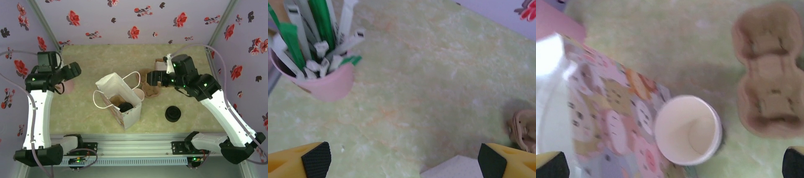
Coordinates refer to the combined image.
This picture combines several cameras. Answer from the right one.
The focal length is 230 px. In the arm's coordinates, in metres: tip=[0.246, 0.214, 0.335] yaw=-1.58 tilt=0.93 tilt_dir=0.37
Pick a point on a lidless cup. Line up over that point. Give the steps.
Lidless cup: pixel (687, 129)
Spot straight below the gripper: (766, 164)
Error right in the picture: about -0.116 m
Error up in the picture: about 0.059 m
Picture right, in the arm's axes = (cos(yaw), sin(yaw)) = (cos(-1.58), sin(-1.58)) = (-0.009, -1.000)
Picture up, in the arm's axes = (-sin(yaw), cos(yaw)) = (1.000, -0.009)
Move = error right * picture right + error up * picture up = -0.116 * (-0.009, -1.000) + 0.059 * (1.000, -0.009) = (0.060, 0.115) m
Target = tip + move = (0.246, 0.214) + (0.060, 0.115) = (0.306, 0.329) m
Distance to move = sqrt(0.060^2 + 0.115^2) = 0.130 m
Lined up before moving (within 0.02 m)? 0.130 >= 0.02, so no
